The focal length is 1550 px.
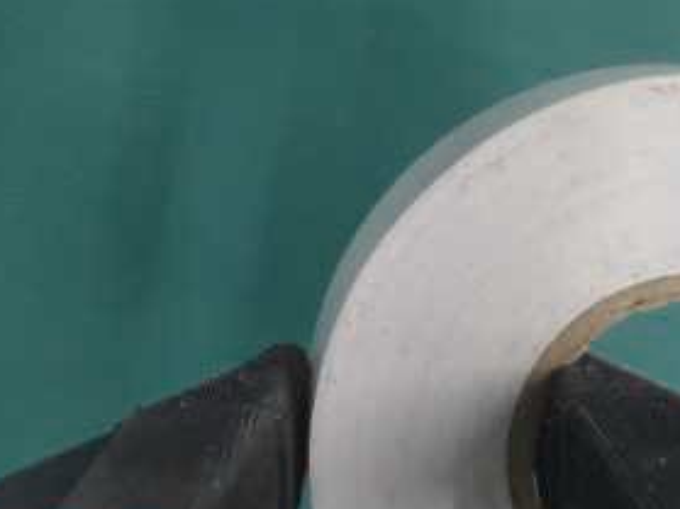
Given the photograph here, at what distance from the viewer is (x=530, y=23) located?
22.2 centimetres

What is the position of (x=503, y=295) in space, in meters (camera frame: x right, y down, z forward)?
(0.015, 0.004, 0.140)

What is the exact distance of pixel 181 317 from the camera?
218 mm

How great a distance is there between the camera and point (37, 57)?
0.699 feet

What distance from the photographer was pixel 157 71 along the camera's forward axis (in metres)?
0.215

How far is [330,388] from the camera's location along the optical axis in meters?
0.141

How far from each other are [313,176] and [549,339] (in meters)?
0.084

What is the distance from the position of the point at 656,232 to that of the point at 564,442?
2.1 cm

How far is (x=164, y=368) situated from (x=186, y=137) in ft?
0.107

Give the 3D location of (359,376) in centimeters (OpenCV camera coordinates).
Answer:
(0.2, 1.1, 14.1)

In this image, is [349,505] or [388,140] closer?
[349,505]

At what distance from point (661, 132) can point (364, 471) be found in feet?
0.134

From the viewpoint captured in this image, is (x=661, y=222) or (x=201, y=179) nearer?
(x=661, y=222)

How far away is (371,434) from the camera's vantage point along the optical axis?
0.142 meters

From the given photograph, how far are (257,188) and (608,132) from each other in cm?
8.9

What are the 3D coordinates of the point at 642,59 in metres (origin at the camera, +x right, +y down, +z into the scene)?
(0.044, -0.028, 0.224)

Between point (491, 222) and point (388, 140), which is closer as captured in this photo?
point (491, 222)

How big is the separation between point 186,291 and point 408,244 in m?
0.084

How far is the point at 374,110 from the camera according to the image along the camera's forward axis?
220 mm

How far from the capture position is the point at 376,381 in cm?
14.1

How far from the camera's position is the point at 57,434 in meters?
0.216
